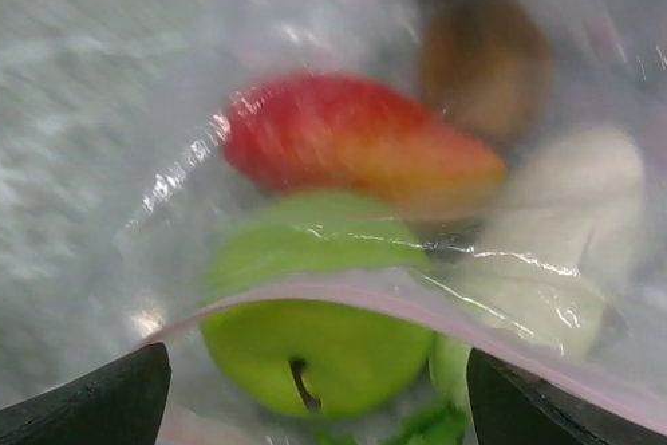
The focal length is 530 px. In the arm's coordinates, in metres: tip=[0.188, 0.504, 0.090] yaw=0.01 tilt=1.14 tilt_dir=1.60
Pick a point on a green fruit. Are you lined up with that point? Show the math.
Green fruit: pixel (311, 357)
Where the gripper would land, going straight down: (325, 375)
Offset right in the picture ≈ -0.005 m
Offset up in the picture ≈ 0.006 m
Picture right, in the arm's axes = (cos(yaw), sin(yaw)) = (cos(0.01), sin(0.01)) = (1.000, 0.010)
Picture up, in the arm's axes = (-sin(yaw), cos(yaw)) = (-0.010, 1.000)
Move = offset right × picture right + offset up × picture up = -0.005 × (1.000, 0.010) + 0.006 × (-0.010, 1.000) = (-0.005, 0.006) m
New position = tip + move = (0.188, 0.504) + (-0.005, 0.006) = (0.183, 0.510) m
Length of the move = √((-0.005)² + 0.006²) = 0.008 m
Lined up (within 0.02 m)? 0.008 < 0.02, so yes
